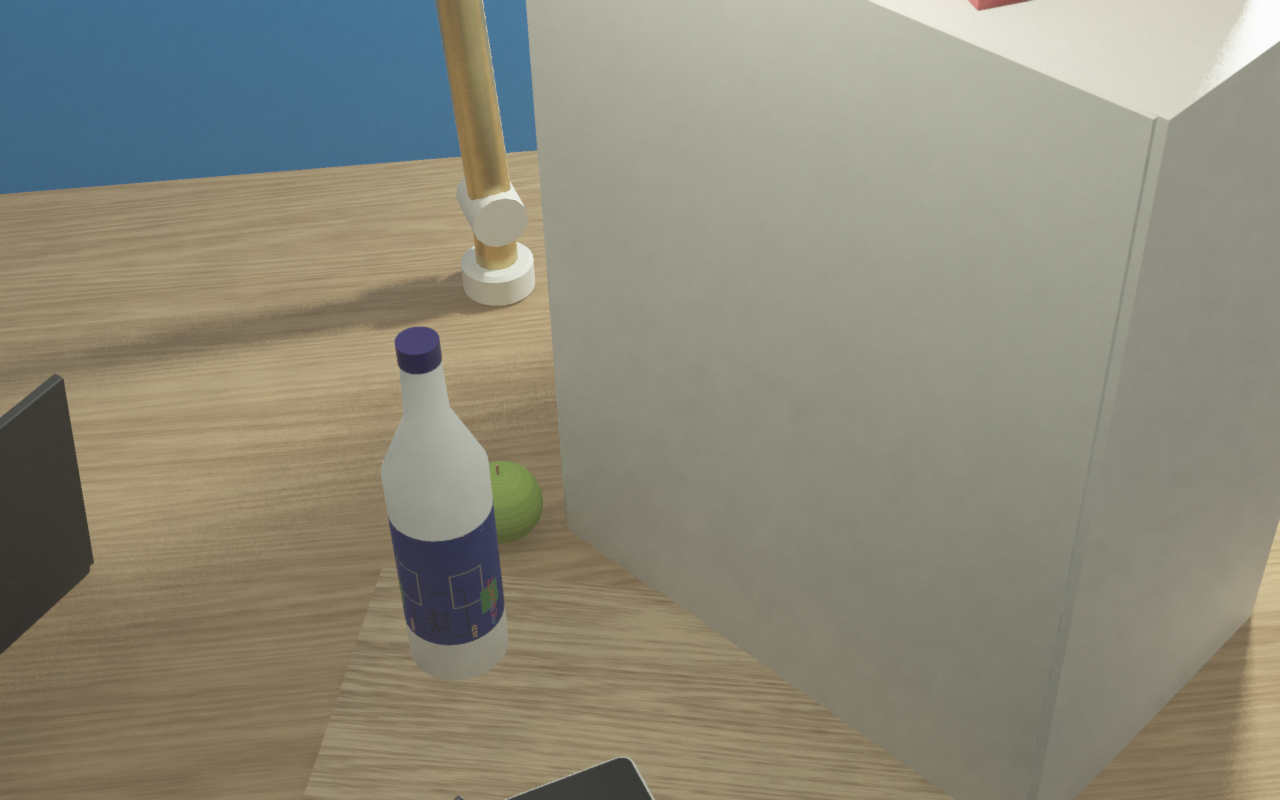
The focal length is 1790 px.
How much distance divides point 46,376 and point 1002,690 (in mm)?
944

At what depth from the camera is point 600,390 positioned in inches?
52.37

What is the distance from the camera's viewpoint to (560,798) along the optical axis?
125.8 centimetres

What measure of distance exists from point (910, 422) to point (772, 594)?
0.836ft

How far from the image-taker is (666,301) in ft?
3.975

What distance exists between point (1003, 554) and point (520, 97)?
942 mm

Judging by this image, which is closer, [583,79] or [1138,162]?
[1138,162]

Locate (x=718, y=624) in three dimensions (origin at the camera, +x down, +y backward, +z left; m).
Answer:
(0.173, -1.375, -0.060)

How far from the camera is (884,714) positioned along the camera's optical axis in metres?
1.269

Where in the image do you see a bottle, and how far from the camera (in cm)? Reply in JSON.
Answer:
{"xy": [442, 523], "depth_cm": 124.3}

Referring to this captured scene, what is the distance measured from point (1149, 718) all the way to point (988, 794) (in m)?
0.161

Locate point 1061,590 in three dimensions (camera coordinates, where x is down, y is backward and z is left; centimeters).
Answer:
(11.4, -106.4, -25.1)

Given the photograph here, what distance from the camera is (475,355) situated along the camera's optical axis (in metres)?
1.649

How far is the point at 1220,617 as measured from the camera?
4.331ft

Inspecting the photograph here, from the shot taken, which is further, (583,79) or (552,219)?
(552,219)

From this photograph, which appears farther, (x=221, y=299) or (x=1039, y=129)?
(x=221, y=299)

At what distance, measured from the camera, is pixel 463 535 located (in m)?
1.258

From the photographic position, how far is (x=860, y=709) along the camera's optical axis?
1.289m
